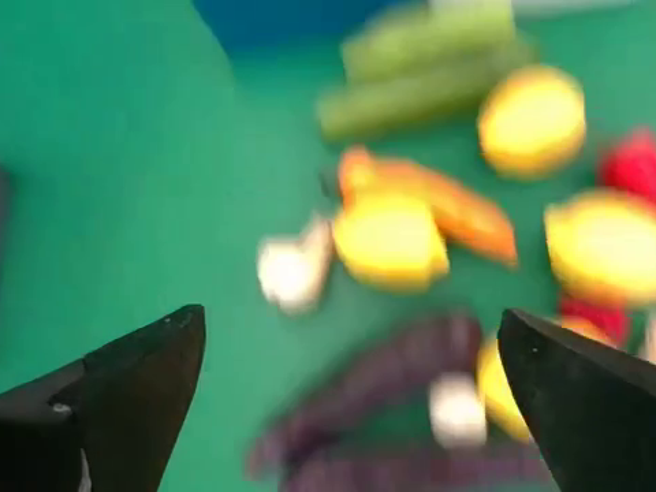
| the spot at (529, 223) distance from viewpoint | 11.6 in |
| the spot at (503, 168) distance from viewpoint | 11.9 in |
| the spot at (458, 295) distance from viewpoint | 11.2 in |
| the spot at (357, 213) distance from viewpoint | 10.8 in |
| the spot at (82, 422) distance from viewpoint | 2.3 in |
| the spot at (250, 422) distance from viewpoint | 10.7 in |
